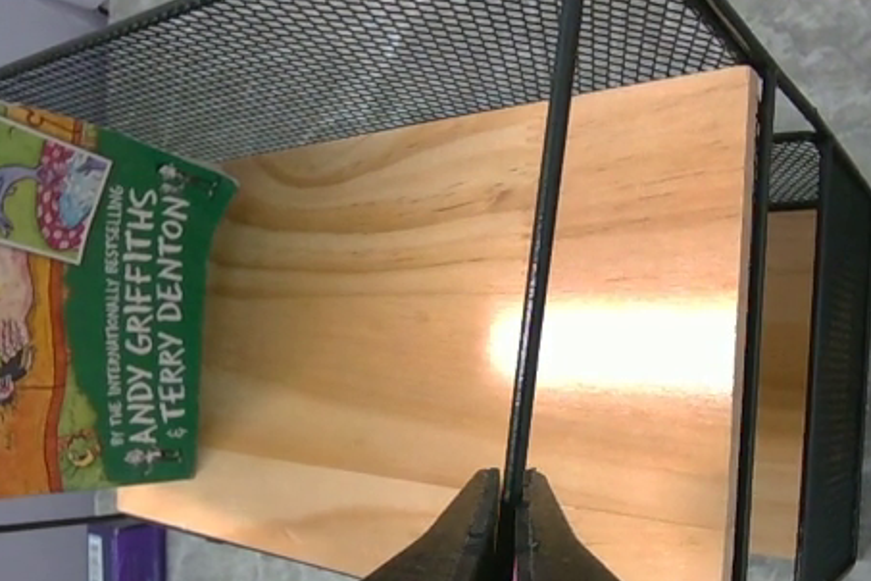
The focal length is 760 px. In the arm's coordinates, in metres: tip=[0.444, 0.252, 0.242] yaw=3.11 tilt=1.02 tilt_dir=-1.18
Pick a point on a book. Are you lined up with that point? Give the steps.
Book: at (56, 233)
Where the gripper would land, going straight down: (642, 471)
Gap right in the image: about -0.186 m
Gap up in the image: about 0.075 m
Image right, in the arm's axes = (cos(yaw), sin(yaw)) = (cos(3.11), sin(3.11)) = (-1.000, 0.032)
Image up, in the arm's axes = (-sin(yaw), cos(yaw)) = (-0.032, -1.000)
Move = gap right * image right + gap up * image up = -0.186 * (-1.000, 0.032) + 0.075 * (-0.032, -1.000) = (0.184, -0.081) m
New position = tip + move = (0.444, 0.252) + (0.184, -0.081) = (0.628, 0.171) m
Length of the move = sqrt(0.184^2 + (-0.081)^2) = 0.201 m
Lined up (within 0.02 m)? 0.201 >= 0.02, so no
